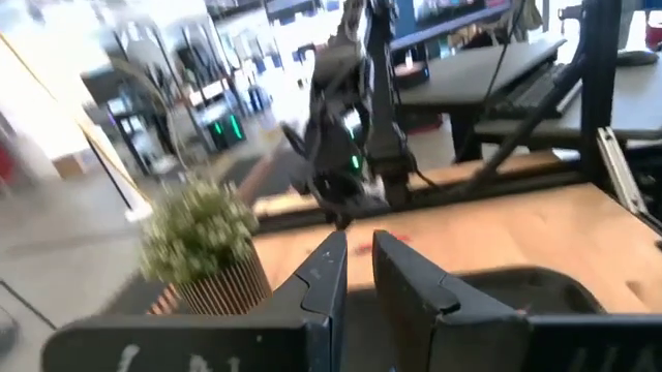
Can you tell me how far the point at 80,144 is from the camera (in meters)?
4.87

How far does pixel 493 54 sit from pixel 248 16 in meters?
4.65

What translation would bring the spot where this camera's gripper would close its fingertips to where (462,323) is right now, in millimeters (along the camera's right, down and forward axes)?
(10, 2, -57)

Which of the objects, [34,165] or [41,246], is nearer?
[41,246]

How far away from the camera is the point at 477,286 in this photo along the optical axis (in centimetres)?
46.6

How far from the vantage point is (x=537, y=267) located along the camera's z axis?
45.4 cm

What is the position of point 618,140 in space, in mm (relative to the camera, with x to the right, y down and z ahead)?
(534, -93, 620)

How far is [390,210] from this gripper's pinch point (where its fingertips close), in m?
0.61

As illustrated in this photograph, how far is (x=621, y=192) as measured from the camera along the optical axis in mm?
548

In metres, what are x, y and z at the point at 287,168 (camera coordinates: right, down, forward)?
(-0.486, -0.213, 3.510)

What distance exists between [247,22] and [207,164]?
2246 mm

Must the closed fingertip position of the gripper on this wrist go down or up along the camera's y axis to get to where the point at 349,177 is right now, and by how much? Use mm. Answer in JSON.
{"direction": "up", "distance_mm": 36}

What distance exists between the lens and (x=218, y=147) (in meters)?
4.80

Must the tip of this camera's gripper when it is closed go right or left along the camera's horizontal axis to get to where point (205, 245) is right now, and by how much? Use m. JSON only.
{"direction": "left", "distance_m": 0.186}

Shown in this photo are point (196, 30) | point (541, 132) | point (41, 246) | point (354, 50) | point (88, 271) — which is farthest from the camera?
point (196, 30)

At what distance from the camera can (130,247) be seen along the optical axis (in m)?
2.86

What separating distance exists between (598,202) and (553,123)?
22.7 centimetres

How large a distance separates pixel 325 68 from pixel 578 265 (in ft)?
1.46

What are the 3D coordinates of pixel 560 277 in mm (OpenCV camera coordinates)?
(296, 115, 432)

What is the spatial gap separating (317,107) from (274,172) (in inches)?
124.67

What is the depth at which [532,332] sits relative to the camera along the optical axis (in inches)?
1.40

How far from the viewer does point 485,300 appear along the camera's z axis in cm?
6.1

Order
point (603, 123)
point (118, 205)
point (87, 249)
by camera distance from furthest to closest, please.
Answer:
point (118, 205) > point (87, 249) > point (603, 123)

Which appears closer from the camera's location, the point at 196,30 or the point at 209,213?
the point at 209,213

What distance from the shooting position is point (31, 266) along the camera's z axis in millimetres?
3022

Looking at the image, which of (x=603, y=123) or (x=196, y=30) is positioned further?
(x=196, y=30)

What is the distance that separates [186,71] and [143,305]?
3.74m
